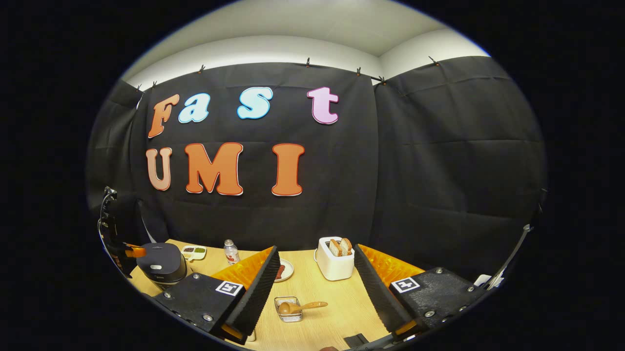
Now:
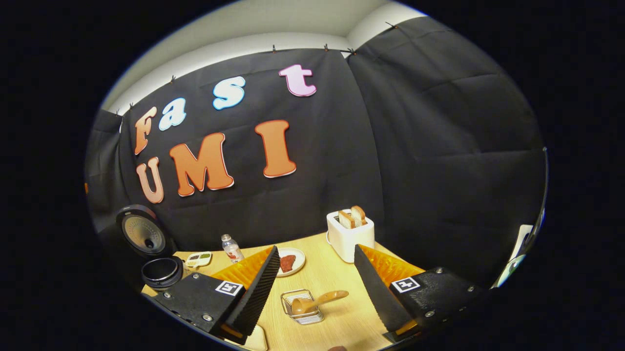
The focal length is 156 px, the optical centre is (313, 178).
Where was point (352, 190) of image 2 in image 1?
[346, 221]
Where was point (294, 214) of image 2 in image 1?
[289, 230]
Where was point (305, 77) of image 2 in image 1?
[331, 103]
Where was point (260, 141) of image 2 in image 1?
[274, 160]
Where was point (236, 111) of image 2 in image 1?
[257, 125]
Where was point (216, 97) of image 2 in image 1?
[241, 104]
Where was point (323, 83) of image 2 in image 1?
[346, 113]
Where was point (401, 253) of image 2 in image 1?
hidden
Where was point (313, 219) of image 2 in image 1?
[306, 238]
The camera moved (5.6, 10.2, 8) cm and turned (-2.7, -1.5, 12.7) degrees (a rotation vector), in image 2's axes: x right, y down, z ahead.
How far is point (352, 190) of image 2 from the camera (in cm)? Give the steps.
In image 1: (346, 221)
Lens distortion: too large to triangulate
Depth ≈ 79.8 cm
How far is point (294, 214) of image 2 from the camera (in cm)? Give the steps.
In image 1: (289, 230)
Lens distortion: too large to triangulate
Depth ≈ 74.4 cm
